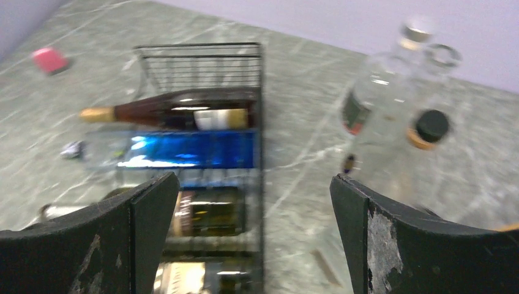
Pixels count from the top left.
The real width of the black cap located at (431, 125) is roughly 2.4 cm.
Out of the dark bottle located at (210, 207) and the gold foil cap located at (96, 114), closest to the camera is the dark bottle.
The depth of the black cap located at (431, 125) is 21.5 cm.
